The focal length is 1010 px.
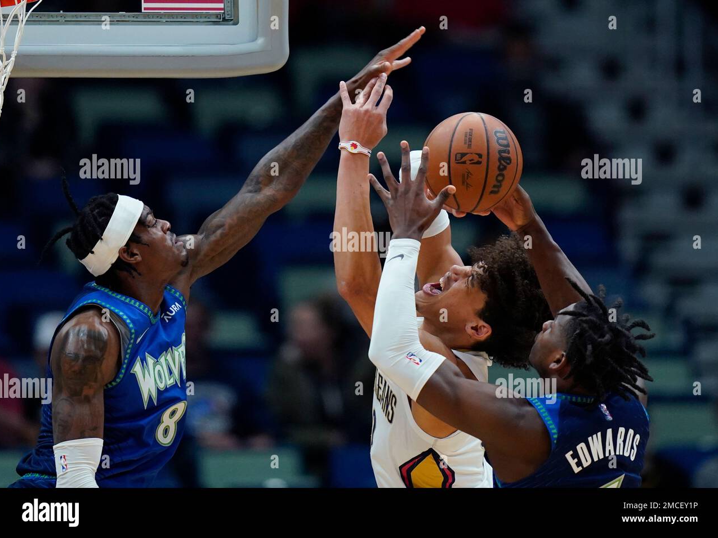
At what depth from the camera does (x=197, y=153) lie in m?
7.65

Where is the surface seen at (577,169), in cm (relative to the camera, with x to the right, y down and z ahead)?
(171, -78, 792)

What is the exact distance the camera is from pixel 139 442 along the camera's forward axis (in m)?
3.63

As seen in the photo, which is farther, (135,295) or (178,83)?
(178,83)

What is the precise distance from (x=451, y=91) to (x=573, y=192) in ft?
4.26

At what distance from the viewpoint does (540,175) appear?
7811 mm

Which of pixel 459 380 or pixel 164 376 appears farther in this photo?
pixel 164 376

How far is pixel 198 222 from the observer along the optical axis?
7126mm

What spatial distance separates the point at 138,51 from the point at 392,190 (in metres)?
1.24

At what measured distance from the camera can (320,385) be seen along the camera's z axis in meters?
6.18

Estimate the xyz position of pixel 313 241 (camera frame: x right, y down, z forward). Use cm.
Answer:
(-32, -20, 715)

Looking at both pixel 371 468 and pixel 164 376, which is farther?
pixel 371 468

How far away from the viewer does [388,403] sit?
12.3 feet

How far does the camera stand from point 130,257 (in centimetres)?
371

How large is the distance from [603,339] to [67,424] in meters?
1.77

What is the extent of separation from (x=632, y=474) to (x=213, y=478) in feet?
10.5

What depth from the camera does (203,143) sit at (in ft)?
25.3

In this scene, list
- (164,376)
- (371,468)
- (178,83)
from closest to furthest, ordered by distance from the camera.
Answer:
1. (164,376)
2. (371,468)
3. (178,83)

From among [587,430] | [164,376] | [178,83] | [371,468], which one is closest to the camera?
[587,430]

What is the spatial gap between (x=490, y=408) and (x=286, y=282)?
4054 mm

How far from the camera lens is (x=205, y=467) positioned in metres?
5.91
